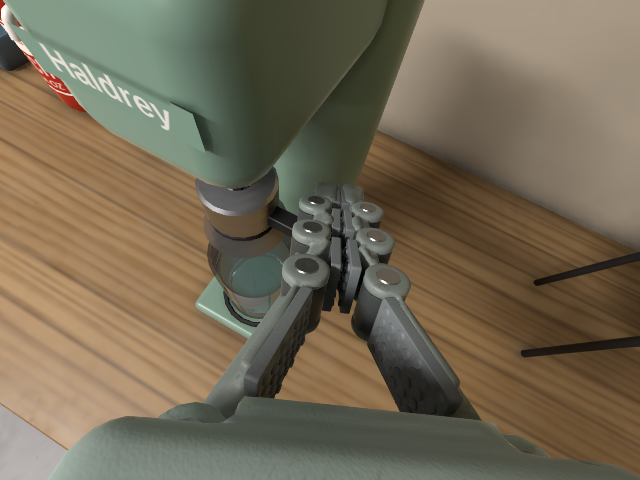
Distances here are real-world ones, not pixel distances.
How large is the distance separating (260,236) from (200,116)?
0.420 feet

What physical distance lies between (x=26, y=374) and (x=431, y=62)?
0.65 m

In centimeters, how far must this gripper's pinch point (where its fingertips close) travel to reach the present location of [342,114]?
8.7

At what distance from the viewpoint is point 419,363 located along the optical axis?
71 mm

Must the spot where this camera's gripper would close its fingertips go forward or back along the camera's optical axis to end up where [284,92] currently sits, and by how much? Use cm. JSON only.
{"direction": "back", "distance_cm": 5.9}

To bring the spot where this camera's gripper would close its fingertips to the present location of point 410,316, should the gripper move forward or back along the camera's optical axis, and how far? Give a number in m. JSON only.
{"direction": "back", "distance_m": 0.067}

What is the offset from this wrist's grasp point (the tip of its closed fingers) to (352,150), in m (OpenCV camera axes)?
(0.017, -0.059, 0.087)

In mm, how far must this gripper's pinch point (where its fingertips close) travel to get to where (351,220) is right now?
26

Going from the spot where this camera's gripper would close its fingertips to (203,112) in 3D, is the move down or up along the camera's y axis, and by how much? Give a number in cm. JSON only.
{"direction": "up", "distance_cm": 2.0}

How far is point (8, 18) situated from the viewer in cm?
25.1

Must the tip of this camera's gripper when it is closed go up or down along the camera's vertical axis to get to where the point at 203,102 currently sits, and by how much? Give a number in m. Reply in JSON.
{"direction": "up", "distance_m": 0.022}

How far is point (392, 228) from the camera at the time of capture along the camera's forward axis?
472 mm

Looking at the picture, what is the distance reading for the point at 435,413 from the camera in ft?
0.22

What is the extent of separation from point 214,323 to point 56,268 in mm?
221

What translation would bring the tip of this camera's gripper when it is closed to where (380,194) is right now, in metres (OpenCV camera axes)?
(0.093, -0.065, 0.349)

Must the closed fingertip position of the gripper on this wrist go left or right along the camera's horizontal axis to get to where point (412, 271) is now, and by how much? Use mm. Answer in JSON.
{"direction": "right", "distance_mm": 130}

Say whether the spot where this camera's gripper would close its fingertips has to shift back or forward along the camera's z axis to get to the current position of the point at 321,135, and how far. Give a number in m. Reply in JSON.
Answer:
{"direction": "forward", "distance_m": 0.064}

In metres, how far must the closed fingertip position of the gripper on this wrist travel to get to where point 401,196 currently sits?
0.38

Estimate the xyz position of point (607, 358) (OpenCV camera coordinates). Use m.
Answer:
(0.406, 0.167, 0.419)

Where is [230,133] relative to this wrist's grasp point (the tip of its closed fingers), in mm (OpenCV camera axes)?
(-34, -18, -66)
